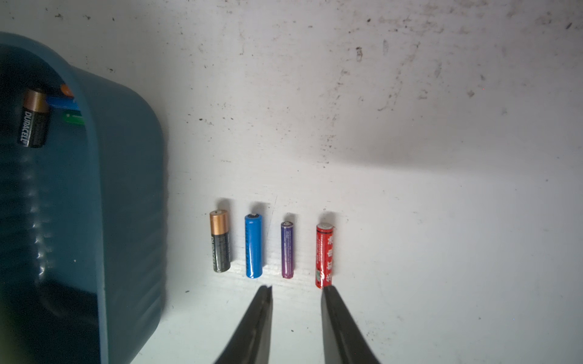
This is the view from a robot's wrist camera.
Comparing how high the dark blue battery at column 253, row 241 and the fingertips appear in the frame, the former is higher.
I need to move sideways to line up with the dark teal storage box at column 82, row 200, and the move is 8 in left.
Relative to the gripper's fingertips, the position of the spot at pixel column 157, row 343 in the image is lower.
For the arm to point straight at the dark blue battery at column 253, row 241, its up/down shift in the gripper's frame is 1 in down.
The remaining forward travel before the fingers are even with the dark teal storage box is 4 in.
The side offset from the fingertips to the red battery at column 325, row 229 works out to 1 in right.
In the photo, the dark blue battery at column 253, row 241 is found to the left of the gripper.
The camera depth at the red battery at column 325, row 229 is 6 in.
